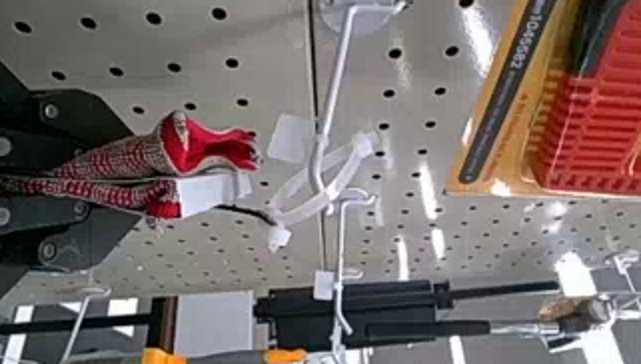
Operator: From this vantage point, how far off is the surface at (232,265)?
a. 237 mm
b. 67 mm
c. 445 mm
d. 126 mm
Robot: c
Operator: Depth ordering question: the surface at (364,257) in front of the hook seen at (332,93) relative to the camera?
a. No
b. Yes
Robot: a
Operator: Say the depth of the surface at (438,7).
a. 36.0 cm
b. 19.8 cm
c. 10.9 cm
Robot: b
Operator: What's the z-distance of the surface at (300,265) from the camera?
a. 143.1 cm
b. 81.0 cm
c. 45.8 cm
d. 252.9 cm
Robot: c
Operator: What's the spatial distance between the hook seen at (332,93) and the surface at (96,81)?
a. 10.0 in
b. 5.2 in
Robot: b
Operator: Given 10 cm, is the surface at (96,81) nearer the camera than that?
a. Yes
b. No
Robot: b
